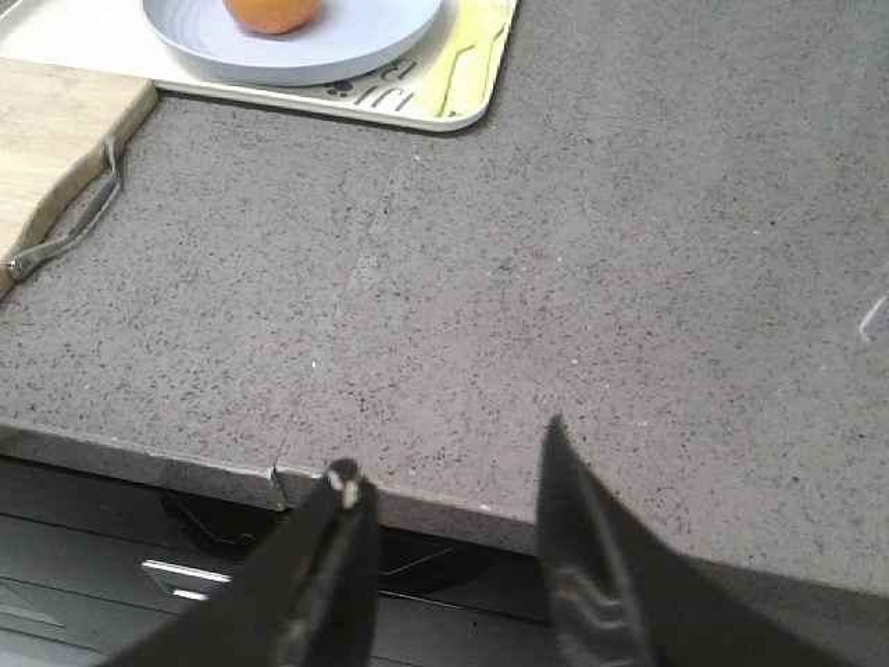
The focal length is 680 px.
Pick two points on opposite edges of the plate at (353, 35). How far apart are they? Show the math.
Actual size ≈ 17.3 cm
Edge pixels: (165, 43), (416, 43)
Size in pixels = 416 - 165 = 251 px
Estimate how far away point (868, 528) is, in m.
0.30
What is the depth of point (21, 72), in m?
0.47
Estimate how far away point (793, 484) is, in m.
0.31
